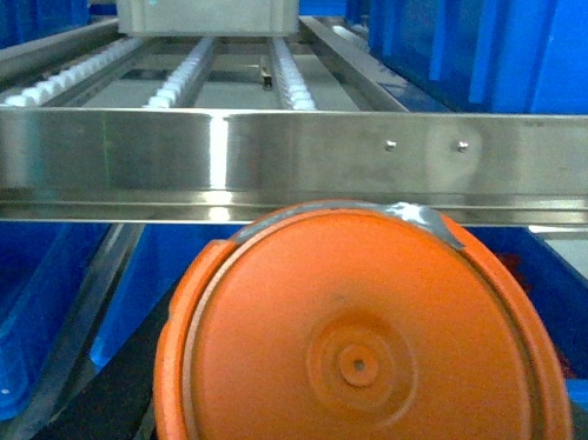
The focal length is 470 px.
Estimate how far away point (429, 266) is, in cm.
6.6
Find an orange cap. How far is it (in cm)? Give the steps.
Pixel: (358, 333)
Opposite edges: (166, 324), (541, 324)
Apparent span = 541 - 166 = 375 px
Physical span ~ 5.1 cm
Depth = focal length * physical span / apparent span = 470 * 5.1 / 375 = 6.4 cm
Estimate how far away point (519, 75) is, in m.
0.356
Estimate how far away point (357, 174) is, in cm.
37.0
